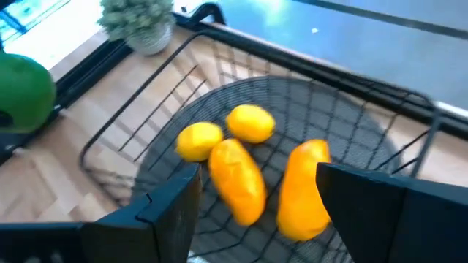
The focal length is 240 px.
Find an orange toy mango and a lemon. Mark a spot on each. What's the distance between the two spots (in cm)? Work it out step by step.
Orange toy mango: pixel (303, 219), depth ≈ 24.0 cm
Lemon: pixel (200, 136), depth ≈ 32.7 cm
Offset across the image ≈ 14.4 cm
Depth offset = 32.7 − 24.0 = 8.7 cm
Total distance = √(offset across the image² + depth offset²) = √(14.4² + 8.7²) = 16.8 cm
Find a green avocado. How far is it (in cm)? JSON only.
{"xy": [26, 82], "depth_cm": 17.3}
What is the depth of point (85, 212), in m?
0.36
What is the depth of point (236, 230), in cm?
29.7
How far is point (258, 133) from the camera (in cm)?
31.9
